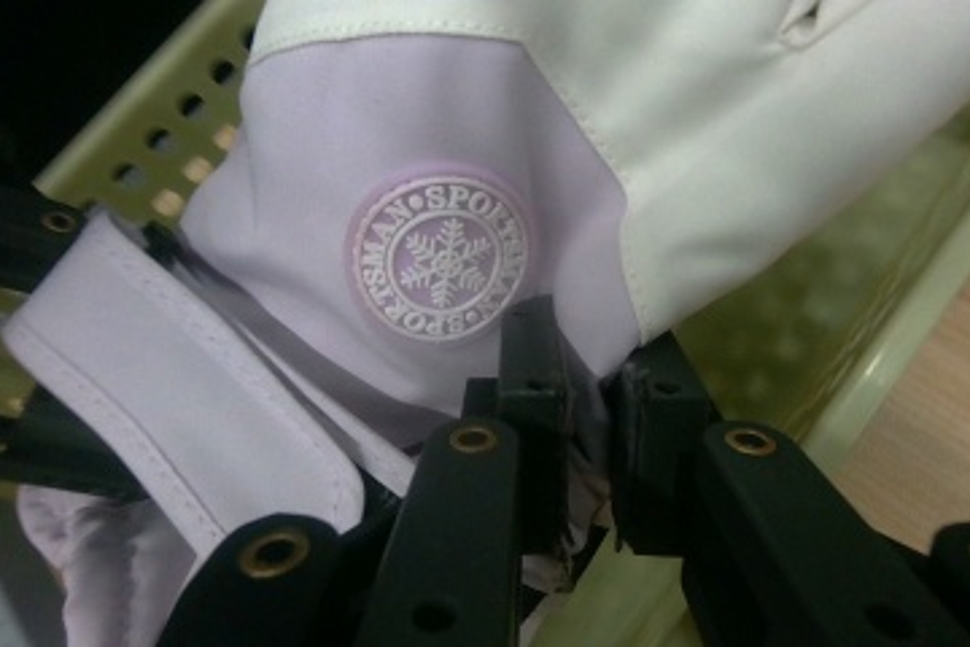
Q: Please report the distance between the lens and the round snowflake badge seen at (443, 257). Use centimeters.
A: About 8.8 cm
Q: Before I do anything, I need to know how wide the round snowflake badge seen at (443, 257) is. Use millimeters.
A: About 26 mm
